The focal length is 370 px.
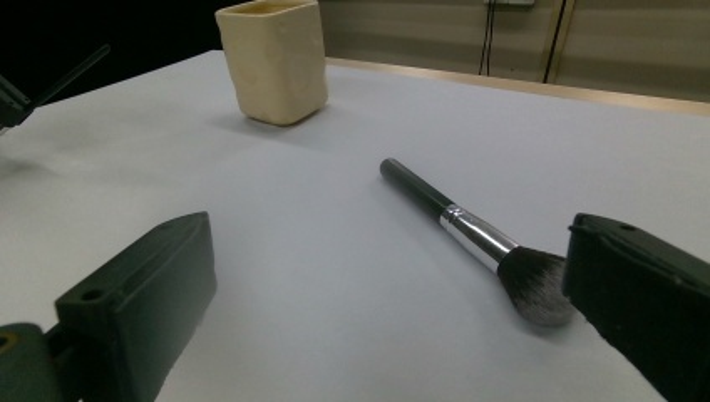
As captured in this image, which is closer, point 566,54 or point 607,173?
point 607,173

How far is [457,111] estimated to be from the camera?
0.38m

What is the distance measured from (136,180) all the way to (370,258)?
0.742 feet

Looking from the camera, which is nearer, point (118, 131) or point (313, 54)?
point (313, 54)

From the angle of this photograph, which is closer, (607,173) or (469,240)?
(469,240)

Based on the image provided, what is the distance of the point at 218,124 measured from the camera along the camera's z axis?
39.9 centimetres

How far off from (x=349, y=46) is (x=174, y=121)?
1439mm

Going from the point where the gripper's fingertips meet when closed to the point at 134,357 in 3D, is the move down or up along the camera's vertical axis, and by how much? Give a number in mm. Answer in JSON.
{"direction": "down", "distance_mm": 19}

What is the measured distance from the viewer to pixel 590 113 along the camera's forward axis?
0.36 m

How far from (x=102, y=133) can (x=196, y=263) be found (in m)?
0.42

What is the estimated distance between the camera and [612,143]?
0.31 m

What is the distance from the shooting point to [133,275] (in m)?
0.06

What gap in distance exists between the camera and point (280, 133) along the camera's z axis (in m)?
0.37

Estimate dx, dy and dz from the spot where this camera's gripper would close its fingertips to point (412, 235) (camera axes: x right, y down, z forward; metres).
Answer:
(0.029, 0.016, 0.123)

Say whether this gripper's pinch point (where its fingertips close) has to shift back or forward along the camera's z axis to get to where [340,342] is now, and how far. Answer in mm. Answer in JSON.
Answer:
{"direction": "forward", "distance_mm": 65}

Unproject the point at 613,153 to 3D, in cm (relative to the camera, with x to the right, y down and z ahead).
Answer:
(21.4, -3.9, 29.8)

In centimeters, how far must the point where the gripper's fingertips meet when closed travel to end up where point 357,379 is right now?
8.9

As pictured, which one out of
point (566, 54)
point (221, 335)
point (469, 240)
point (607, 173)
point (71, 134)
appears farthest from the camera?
point (566, 54)

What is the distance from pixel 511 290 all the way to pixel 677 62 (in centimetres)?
144.0

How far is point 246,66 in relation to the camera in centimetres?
35.0

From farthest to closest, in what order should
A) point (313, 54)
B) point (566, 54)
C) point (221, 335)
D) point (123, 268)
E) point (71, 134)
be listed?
1. point (566, 54)
2. point (71, 134)
3. point (313, 54)
4. point (221, 335)
5. point (123, 268)

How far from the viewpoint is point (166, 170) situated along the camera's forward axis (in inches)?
12.80

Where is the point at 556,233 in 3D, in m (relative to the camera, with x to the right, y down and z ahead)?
(0.127, 0.021, 0.227)

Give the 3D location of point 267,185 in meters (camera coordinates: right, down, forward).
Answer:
(-0.070, -0.012, 0.295)

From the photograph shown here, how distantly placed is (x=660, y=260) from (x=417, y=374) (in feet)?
0.39

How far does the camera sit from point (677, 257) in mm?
68
